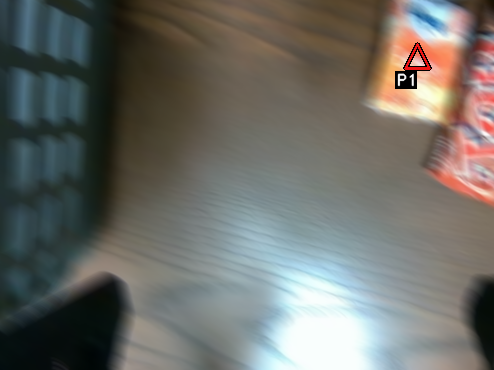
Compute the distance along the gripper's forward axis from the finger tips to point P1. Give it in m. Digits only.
0.16

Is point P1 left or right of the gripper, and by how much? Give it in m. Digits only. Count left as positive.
-0.08

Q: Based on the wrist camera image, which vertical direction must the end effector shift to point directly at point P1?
up

